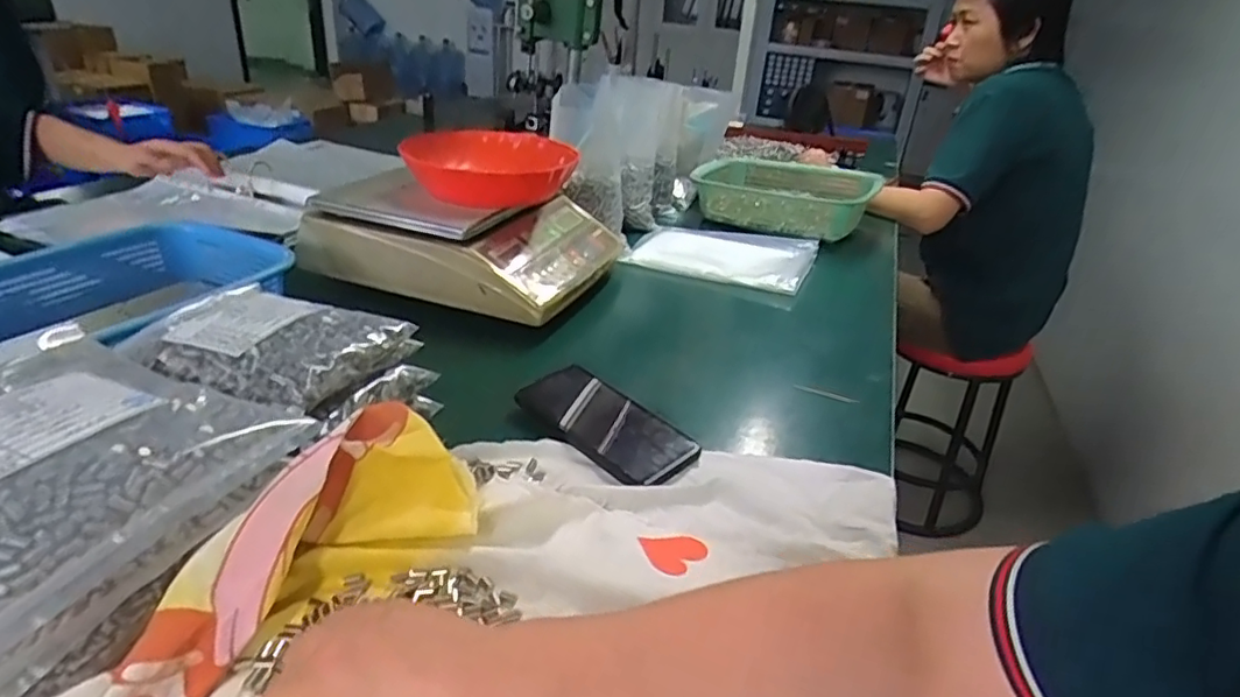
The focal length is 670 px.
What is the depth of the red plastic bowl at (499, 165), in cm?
83.2
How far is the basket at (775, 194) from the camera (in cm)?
117.4
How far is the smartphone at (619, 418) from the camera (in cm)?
57.8
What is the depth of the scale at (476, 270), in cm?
85.8
